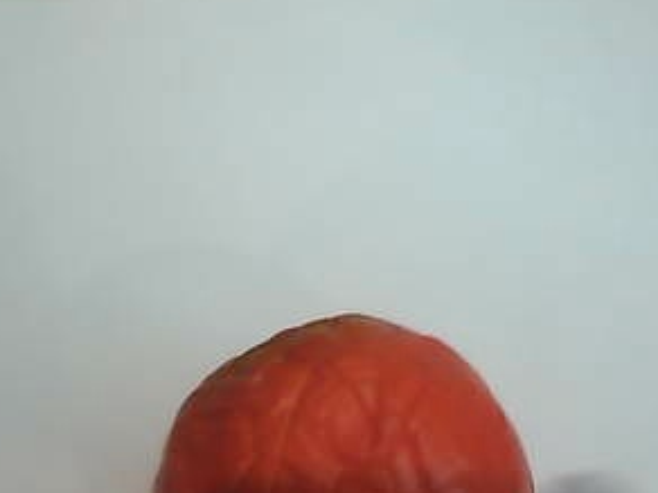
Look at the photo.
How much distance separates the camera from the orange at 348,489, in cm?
Depth: 18.0 cm.

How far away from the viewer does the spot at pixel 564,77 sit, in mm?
291 mm from the camera.

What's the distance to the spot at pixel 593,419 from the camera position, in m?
Looks like 0.256 m.

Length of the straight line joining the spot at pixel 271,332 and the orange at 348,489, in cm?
About 9.0 cm, straight-line.

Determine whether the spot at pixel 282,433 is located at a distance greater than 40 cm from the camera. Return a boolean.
false

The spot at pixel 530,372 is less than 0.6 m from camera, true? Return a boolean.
true

